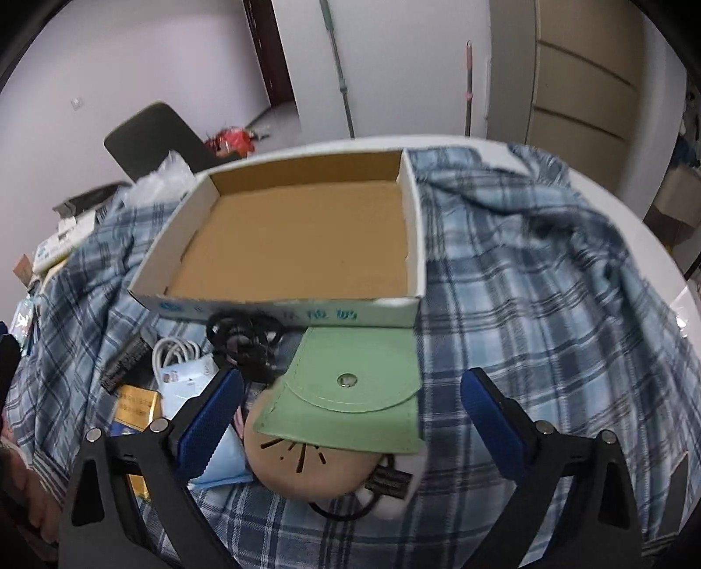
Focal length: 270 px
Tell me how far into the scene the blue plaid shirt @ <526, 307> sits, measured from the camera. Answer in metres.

0.169 m

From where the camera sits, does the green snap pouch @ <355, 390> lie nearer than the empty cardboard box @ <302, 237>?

yep

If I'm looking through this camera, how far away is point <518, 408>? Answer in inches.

2.8 in

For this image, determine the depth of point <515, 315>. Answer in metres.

0.162 m

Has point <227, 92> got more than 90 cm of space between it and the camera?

yep

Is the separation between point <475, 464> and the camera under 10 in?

yep

